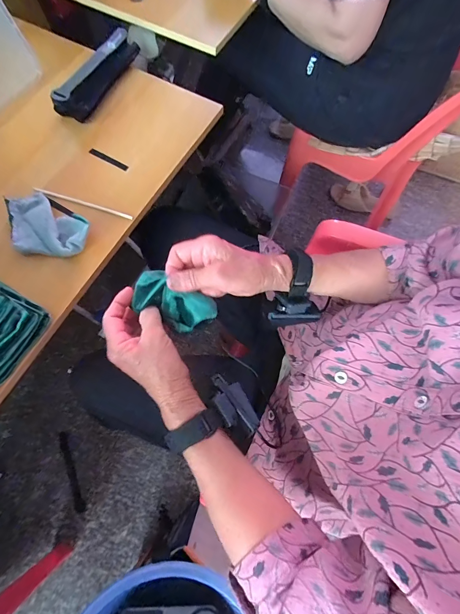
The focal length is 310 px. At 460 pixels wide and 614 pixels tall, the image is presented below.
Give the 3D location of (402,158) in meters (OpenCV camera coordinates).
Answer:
(0.403, -0.348, 0.719)

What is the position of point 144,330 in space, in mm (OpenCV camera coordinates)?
(-94, 26, 340)

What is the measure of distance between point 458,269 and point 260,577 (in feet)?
1.111

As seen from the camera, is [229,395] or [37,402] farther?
[37,402]

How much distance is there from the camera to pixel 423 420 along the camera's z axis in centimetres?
26.1

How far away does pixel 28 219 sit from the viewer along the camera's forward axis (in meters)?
0.448

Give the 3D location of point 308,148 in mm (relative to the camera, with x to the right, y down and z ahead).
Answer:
(193, -392, 760)

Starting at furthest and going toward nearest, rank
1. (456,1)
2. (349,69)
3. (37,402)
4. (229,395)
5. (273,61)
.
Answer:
1. (37,402)
2. (273,61)
3. (349,69)
4. (456,1)
5. (229,395)

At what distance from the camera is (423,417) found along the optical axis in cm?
26.3

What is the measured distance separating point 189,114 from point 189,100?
0.023 metres

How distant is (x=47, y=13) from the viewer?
62.4 centimetres

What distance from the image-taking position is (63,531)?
754mm

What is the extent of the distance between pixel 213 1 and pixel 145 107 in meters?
0.275

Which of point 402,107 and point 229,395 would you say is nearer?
point 229,395

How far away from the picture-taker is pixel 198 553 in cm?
48.0

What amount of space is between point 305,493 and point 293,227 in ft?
2.741

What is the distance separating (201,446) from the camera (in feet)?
1.031

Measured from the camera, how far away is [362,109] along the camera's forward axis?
0.704 metres

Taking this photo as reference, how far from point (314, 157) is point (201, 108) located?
34.1cm

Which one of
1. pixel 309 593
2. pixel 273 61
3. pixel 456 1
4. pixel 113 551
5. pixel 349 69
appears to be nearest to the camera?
pixel 309 593

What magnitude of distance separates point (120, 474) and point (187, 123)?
0.829 metres

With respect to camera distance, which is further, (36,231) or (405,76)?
(405,76)

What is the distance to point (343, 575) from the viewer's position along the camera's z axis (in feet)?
0.800
